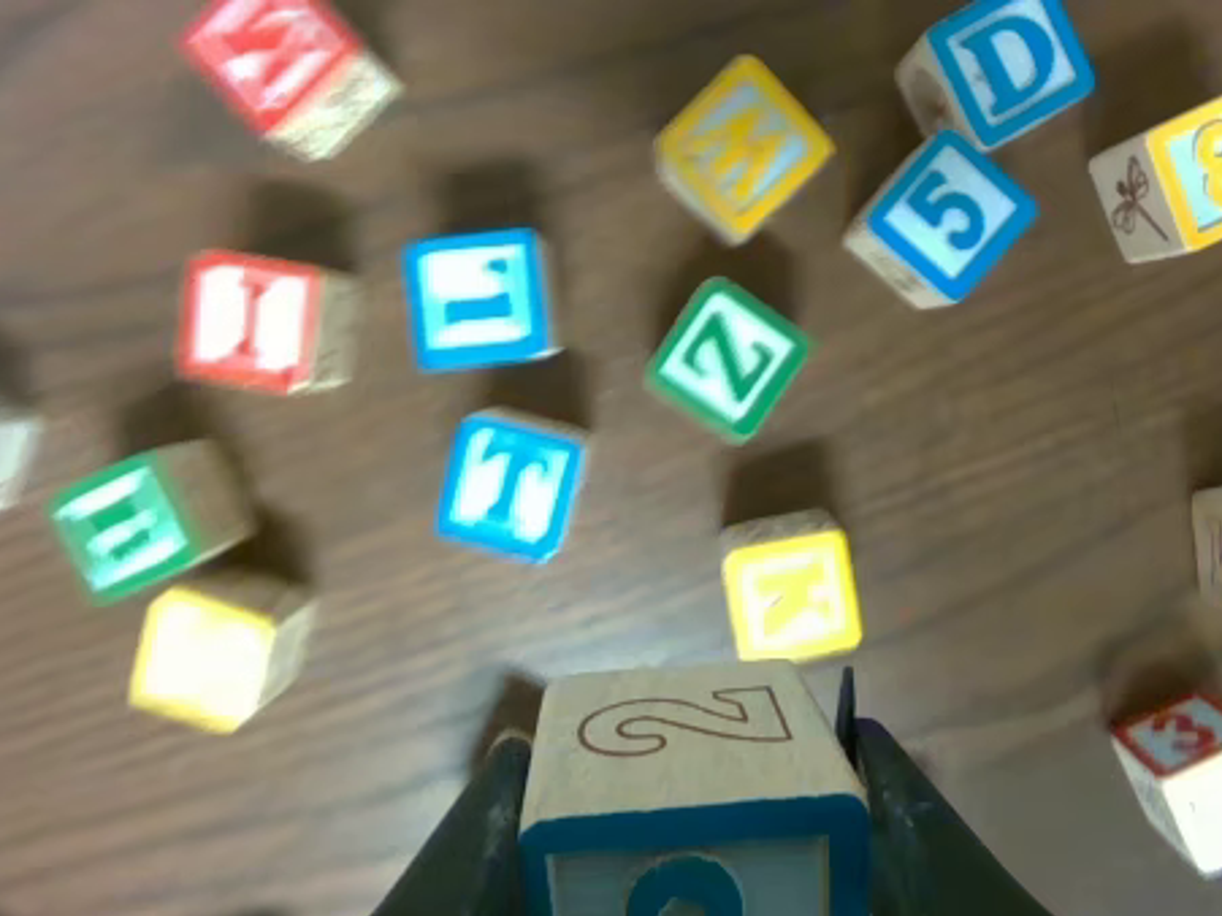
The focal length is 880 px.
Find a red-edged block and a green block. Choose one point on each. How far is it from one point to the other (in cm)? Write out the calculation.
Red-edged block: pixel (272, 310), depth ≈ 21.0 cm
Green block: pixel (735, 350), depth ≈ 21.1 cm
Gap across the image ≈ 11.2 cm
Depth gap = 21.1 − 21.0 = 0.1 cm
Straight-line distance = √(gap across the image² + depth gap²) = √(11.2² + 0.1²) = 11.2 cm
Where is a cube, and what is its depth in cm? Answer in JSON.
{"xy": [1204, 177], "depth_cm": 20.5}
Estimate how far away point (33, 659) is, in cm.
25.6
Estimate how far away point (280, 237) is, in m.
0.238
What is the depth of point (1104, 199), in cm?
23.2
